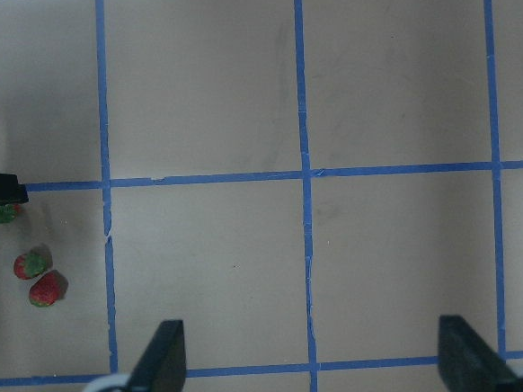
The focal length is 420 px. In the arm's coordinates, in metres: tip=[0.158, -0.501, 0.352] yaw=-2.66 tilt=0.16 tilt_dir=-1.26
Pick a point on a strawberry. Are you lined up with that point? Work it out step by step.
Strawberry: at (31, 263)
Spot straight below the gripper: (282, 241)
Error right in the picture ≈ -0.292 m
Error up in the picture ≈ -0.018 m
Picture right, in the arm's axes = (cos(yaw), sin(yaw)) = (cos(-2.66), sin(-2.66)) = (-0.886, -0.463)
Picture up, in the arm's axes = (-sin(yaw), cos(yaw)) = (0.463, -0.886)
Move = error right * picture right + error up * picture up = -0.292 * (-0.886, -0.463) + (-0.018) * (0.463, -0.886) = (0.250, 0.151) m
New position = tip + move = (0.158, -0.501) + (0.250, 0.151) = (0.408, -0.350) m
Distance to move = sqrt(0.250^2 + 0.151^2) = 0.292 m
Lined up (within 0.02 m)? 0.292 >= 0.02, so no
